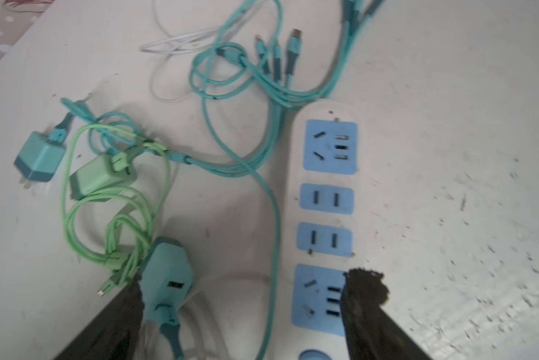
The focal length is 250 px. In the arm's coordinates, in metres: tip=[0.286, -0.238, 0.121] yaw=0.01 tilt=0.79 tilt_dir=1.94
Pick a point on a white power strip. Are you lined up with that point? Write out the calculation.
White power strip: pixel (318, 234)
Where the gripper would land, going straight down: (275, 263)
Gap right in the picture: about 0.029 m
Gap up in the picture: about 0.017 m
Picture right, in the arm's axes = (cos(yaw), sin(yaw)) = (cos(0.01), sin(0.01)) = (1.000, 0.010)
Picture up, in the arm's axes = (-sin(yaw), cos(yaw)) = (-0.010, 1.000)
Move = gap right * picture right + gap up * picture up = 0.029 * (1.000, 0.010) + 0.017 * (-0.010, 1.000) = (0.029, 0.017) m
New position = tip + move = (0.286, -0.238) + (0.029, 0.017) = (0.315, -0.221) m
Distance to move = sqrt(0.029^2 + 0.017^2) = 0.034 m
Lined up (within 0.02 m)? 0.034 >= 0.02, so no
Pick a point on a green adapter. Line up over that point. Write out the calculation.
Green adapter: pixel (109, 170)
Where the gripper would land, going straight down: (275, 263)
Gap right in the picture: about -0.155 m
Gap up in the picture: about 0.070 m
Picture right, in the arm's axes = (cos(yaw), sin(yaw)) = (cos(0.01), sin(0.01)) = (1.000, 0.010)
Picture up, in the arm's axes = (-sin(yaw), cos(yaw)) = (-0.010, 1.000)
Move = gap right * picture right + gap up * picture up = -0.155 * (1.000, 0.010) + 0.070 * (-0.010, 1.000) = (-0.156, 0.068) m
New position = tip + move = (0.286, -0.238) + (-0.156, 0.068) = (0.130, -0.170) m
Distance to move = sqrt((-0.156)^2 + 0.068^2) = 0.170 m
Lined up to begin with (within 0.02 m)? 0.170 >= 0.02, so no
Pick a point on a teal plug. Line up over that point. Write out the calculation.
Teal plug: pixel (41, 153)
Where the gripper would land, going straight down: (275, 263)
Gap right in the picture: about -0.272 m
Gap up in the picture: about 0.098 m
Picture right, in the arm's axes = (cos(yaw), sin(yaw)) = (cos(0.01), sin(0.01)) = (1.000, 0.010)
Picture up, in the arm's axes = (-sin(yaw), cos(yaw)) = (-0.010, 1.000)
Move = gap right * picture right + gap up * picture up = -0.272 * (1.000, 0.010) + 0.098 * (-0.010, 1.000) = (-0.273, 0.095) m
New position = tip + move = (0.286, -0.238) + (-0.273, 0.095) = (0.013, -0.143) m
Distance to move = sqrt((-0.273)^2 + 0.095^2) = 0.289 m
Lined up to begin with (within 0.02 m)? 0.289 >= 0.02, so no
